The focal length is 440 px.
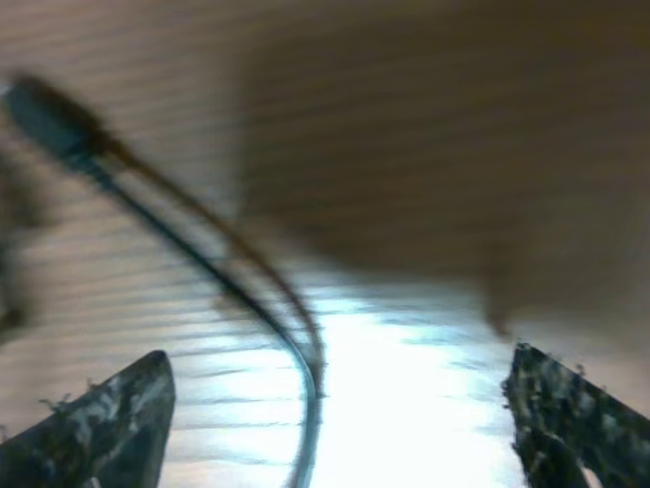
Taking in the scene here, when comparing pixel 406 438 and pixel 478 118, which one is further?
pixel 406 438

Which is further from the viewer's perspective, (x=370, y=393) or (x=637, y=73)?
(x=370, y=393)

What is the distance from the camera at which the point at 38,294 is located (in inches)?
4.89

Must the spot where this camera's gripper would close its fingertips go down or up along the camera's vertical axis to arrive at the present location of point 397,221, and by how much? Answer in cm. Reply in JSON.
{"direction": "up", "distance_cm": 4.0}

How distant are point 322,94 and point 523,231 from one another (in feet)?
0.185

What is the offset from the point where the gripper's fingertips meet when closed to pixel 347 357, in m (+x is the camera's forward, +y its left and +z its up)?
(0.020, -0.004, 0.005)

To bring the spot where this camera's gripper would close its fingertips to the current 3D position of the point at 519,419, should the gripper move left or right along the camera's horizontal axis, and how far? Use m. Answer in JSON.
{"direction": "right", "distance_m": 0.043}

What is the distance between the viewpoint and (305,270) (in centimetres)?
11.1

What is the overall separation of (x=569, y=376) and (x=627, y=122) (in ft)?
0.184

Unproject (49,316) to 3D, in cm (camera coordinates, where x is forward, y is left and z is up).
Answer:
(12.5, 7.8, -2.1)

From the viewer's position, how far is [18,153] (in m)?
0.115

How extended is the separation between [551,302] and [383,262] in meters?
0.041

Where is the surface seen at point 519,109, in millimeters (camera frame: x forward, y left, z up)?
(96, -43, 30)

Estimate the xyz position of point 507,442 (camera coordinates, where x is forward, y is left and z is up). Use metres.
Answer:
(0.115, -0.048, -0.052)

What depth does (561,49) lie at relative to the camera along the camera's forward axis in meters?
0.092

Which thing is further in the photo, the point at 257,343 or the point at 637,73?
the point at 257,343

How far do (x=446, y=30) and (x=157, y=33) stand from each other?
66mm

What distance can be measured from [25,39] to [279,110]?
6.6cm

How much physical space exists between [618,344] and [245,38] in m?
0.114

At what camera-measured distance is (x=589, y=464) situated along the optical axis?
0.247ft

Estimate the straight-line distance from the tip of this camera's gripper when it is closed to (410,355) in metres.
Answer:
0.028

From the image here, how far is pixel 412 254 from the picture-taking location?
10.6 cm

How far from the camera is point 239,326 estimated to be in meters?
0.118

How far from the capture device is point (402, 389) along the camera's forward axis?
11.5 centimetres

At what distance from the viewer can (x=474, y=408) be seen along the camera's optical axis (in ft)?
0.373
